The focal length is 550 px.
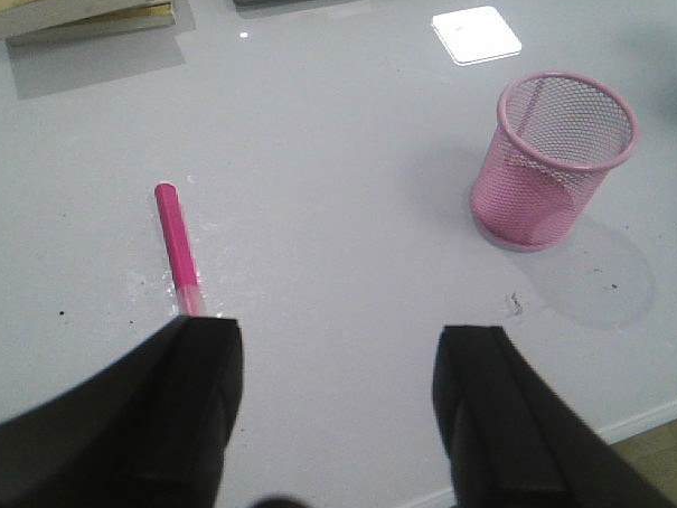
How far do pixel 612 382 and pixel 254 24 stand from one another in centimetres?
44.8

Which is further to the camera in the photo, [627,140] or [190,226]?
[190,226]

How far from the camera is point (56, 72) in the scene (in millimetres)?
502

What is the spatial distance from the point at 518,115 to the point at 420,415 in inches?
8.58

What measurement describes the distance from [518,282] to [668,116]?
0.237m

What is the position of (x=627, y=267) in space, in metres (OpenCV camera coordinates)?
(0.212, 0.010, 0.405)

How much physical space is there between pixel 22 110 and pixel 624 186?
0.511m

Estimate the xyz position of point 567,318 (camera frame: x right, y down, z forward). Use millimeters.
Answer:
(159, 44, 383)

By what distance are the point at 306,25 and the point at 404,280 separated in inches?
11.84

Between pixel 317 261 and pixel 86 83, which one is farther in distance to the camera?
pixel 86 83

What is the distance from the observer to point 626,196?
1.442 feet

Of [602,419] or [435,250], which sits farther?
[435,250]

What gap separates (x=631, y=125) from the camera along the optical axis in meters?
0.343

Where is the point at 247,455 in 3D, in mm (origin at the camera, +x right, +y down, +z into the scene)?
(-54, 119, 332)

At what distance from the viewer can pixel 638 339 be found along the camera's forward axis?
376 millimetres

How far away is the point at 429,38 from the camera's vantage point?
21.20 inches

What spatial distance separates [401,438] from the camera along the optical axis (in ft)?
1.111

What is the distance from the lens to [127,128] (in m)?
0.467

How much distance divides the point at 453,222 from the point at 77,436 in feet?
1.225

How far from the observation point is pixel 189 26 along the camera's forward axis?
541 mm

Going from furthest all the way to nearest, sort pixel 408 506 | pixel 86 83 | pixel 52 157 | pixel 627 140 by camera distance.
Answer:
pixel 86 83, pixel 52 157, pixel 627 140, pixel 408 506

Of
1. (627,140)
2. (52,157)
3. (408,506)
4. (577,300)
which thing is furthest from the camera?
(52,157)

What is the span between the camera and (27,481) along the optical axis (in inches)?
2.54
